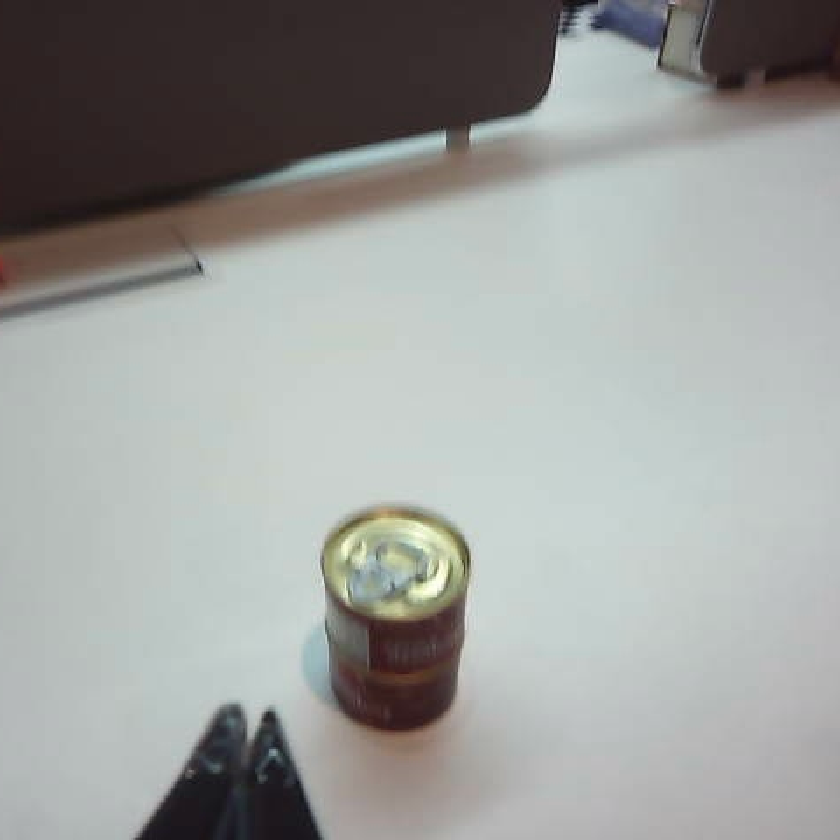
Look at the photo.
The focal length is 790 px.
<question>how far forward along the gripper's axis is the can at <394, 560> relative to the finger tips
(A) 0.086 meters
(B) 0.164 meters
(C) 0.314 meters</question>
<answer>B</answer>
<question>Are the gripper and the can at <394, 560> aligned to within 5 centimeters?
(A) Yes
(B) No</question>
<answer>B</answer>
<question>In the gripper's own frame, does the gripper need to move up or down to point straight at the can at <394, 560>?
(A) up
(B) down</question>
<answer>B</answer>
